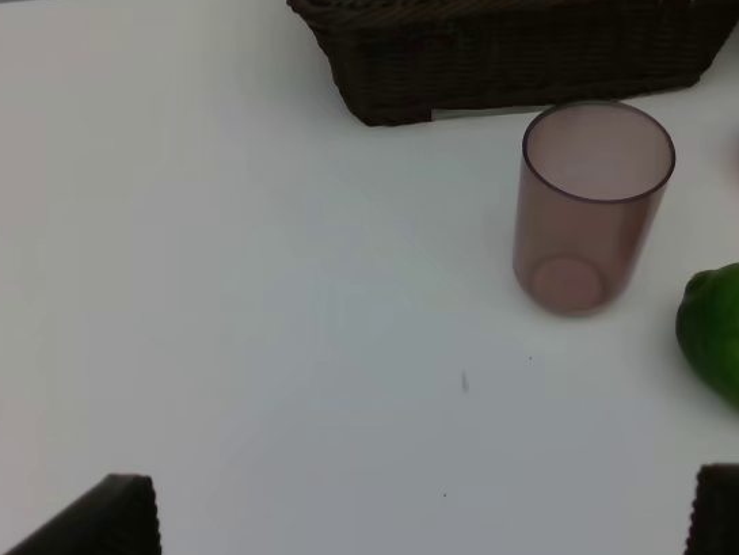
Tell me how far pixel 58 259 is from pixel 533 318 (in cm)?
26.1

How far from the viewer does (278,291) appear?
0.445 m

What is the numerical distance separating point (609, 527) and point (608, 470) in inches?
1.06

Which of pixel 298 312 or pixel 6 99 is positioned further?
pixel 6 99

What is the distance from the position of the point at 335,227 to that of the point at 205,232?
0.241 ft

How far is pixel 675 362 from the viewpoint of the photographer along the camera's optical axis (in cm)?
40.8

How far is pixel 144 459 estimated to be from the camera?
39.1 cm

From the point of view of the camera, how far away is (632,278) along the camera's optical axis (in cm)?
43.7

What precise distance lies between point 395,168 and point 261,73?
0.121 meters

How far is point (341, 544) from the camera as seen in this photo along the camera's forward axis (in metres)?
0.363

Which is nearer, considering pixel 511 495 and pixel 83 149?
pixel 511 495

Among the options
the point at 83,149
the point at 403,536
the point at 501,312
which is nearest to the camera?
the point at 403,536

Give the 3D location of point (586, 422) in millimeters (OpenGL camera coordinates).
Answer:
(104, -70, -391)

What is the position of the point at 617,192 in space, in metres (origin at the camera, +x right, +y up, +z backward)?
(0.119, 0.041, -0.392)

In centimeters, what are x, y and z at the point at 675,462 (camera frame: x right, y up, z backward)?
(14.2, -8.6, -37.7)

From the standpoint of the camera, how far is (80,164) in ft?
1.655

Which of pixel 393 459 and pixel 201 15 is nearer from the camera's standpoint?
pixel 393 459

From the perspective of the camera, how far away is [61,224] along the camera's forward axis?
478mm

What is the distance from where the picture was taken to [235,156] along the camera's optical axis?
1.654ft

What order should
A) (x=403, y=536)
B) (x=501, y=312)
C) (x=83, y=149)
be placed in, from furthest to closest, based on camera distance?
(x=83, y=149) → (x=501, y=312) → (x=403, y=536)

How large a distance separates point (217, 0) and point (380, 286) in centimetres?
27.2

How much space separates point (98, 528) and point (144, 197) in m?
0.405

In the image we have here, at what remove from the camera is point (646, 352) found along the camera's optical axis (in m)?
0.413
